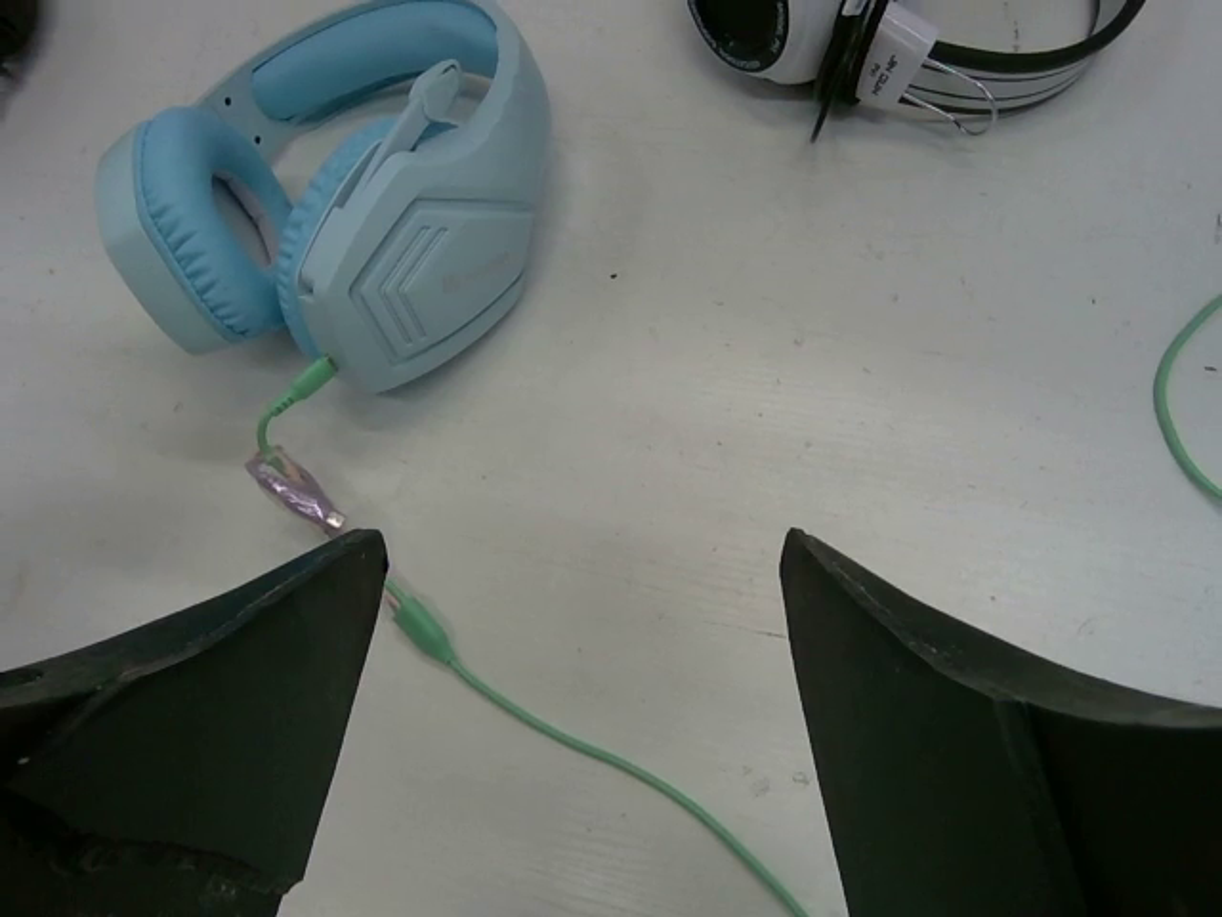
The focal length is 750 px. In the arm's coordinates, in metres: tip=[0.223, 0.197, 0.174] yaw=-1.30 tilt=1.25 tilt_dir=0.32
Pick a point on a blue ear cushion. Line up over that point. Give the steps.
Blue ear cushion: pixel (188, 148)
Where the gripper would land: (659, 653)
Offset right in the image: about -0.172 m
Offset up in the image: about 0.183 m
Image right, in the arm's axes = (cos(yaw), sin(yaw)) = (cos(-1.30), sin(-1.30)) = (0.267, -0.964)
Image up, in the arm's axes = (-sin(yaw), cos(yaw)) = (0.964, 0.267)
Move = offset right * image right + offset up * image up = -0.172 * (0.267, -0.964) + 0.183 * (0.964, 0.267) = (0.130, 0.215) m
New position = tip + move = (0.223, 0.197) + (0.130, 0.215) = (0.353, 0.412) m
Length of the move = sqrt(0.130^2 + 0.215^2) = 0.251 m
Lined up to begin with (within 0.02 m)? 0.251 >= 0.02, so no
